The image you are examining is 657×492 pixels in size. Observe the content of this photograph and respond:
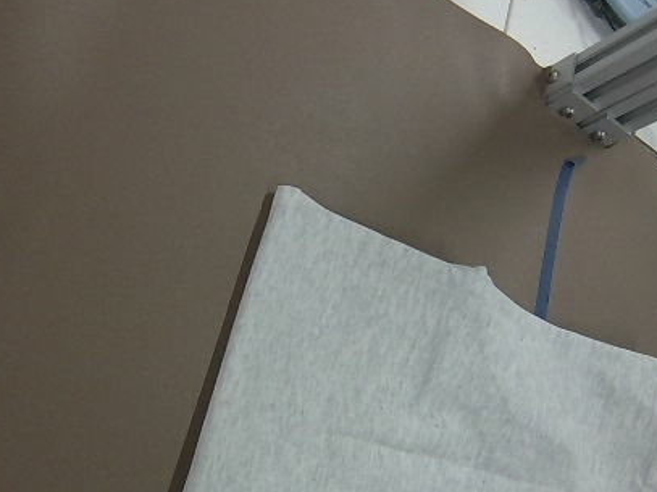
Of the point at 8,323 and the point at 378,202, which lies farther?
the point at 378,202

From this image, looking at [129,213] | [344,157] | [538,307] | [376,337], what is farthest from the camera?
[538,307]

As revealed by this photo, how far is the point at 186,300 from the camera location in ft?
1.15

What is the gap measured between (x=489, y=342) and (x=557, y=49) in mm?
411

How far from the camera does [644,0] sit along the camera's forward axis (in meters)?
0.80

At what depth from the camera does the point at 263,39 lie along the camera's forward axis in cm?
42.0

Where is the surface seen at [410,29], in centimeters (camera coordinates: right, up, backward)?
(5.1, 13.5, -48.6)

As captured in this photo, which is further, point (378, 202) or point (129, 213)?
point (378, 202)

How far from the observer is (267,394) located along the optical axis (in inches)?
14.02

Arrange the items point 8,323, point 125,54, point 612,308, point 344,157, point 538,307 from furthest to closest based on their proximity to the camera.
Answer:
point 612,308
point 538,307
point 344,157
point 125,54
point 8,323

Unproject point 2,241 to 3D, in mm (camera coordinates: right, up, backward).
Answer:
(-138, 2, -312)

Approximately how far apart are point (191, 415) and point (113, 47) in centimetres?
18.1

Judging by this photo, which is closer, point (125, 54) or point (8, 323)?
point (8, 323)

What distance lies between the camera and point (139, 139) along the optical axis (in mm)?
361

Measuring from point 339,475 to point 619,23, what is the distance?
1.979 feet

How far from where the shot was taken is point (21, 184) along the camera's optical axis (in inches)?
12.73

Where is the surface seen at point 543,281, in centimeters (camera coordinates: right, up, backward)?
(13.7, -2.3, -48.9)

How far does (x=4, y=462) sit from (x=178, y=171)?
6.15 inches

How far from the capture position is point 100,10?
0.37m

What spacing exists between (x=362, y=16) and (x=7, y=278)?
26.7 cm

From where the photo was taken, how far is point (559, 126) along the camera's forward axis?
1.769 feet

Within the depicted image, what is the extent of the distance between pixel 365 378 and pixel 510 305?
114 mm

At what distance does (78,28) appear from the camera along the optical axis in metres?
0.36
